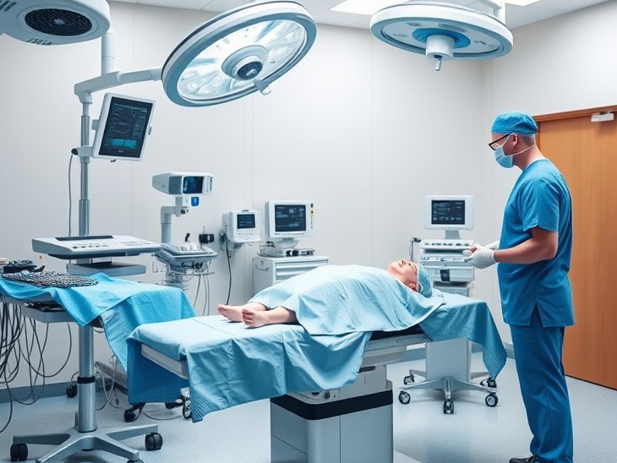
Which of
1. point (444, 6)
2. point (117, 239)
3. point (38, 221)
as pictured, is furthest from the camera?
point (38, 221)

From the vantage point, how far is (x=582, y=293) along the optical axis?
501 cm

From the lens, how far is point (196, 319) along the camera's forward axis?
2.88 metres

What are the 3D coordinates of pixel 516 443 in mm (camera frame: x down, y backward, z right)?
(1094, -3642, 1078)

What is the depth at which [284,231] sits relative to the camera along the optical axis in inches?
192

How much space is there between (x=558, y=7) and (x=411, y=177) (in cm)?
168

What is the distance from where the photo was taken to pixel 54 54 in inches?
179

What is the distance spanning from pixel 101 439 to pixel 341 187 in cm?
272

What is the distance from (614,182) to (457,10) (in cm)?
266

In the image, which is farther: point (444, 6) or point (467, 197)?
point (467, 197)

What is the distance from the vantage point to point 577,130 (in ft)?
16.5

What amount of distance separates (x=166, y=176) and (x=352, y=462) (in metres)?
2.09

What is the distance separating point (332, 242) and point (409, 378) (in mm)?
1235

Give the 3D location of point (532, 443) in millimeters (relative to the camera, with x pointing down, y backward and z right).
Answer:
(929, -3092, 987)

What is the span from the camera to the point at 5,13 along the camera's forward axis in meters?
1.99

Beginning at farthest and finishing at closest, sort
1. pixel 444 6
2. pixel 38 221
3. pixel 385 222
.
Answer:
pixel 385 222, pixel 38 221, pixel 444 6

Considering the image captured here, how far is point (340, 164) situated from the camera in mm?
5376

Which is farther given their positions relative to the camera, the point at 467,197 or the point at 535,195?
the point at 467,197

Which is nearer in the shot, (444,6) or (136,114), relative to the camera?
(444,6)

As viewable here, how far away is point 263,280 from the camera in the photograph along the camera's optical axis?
4.91 meters

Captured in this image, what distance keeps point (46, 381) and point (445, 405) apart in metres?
2.52

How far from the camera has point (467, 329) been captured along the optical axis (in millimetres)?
3136

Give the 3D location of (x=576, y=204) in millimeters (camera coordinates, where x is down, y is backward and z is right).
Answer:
(-201, -5061, 1956)
